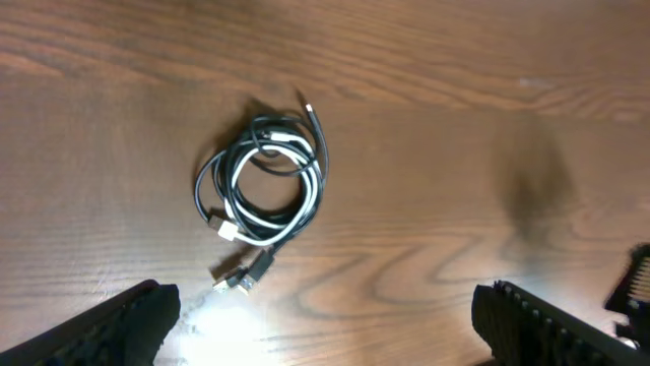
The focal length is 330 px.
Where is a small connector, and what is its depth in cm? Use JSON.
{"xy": [242, 278], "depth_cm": 31.8}
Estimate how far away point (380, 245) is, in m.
0.396
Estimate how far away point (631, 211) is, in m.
0.649
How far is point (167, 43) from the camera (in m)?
0.288
